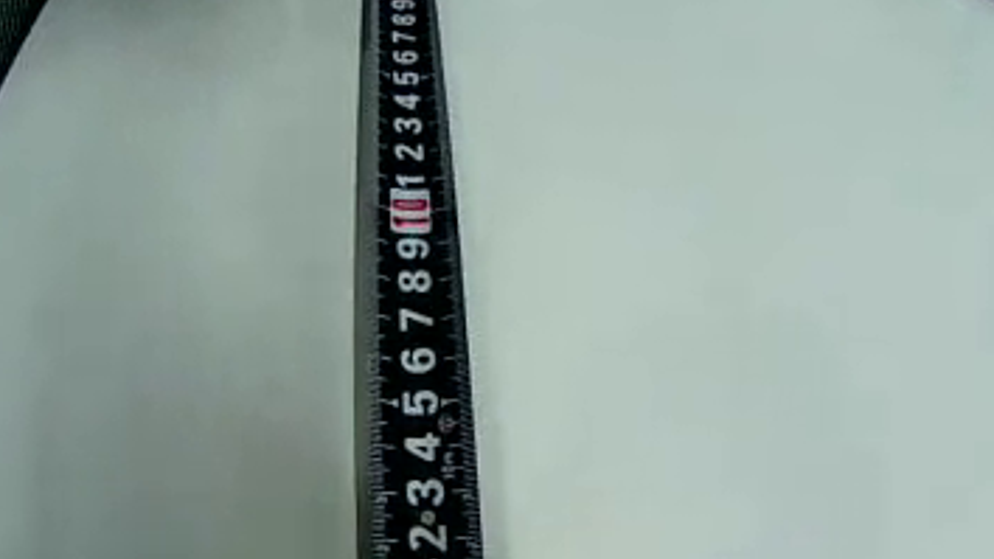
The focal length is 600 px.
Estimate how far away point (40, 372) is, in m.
0.15
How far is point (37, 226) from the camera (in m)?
0.17
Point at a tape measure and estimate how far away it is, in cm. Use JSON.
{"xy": [419, 529], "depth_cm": 11.8}
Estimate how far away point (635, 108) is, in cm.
17.9
